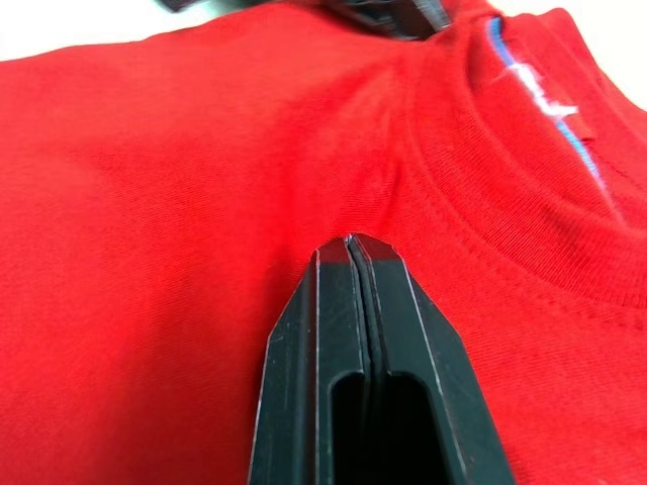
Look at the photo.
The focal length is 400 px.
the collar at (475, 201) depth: 4.3 inches
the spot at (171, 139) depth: 4.1 inches
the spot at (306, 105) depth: 4.8 inches
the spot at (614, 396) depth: 3.3 inches
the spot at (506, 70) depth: 5.3 inches
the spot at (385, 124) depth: 4.8 inches
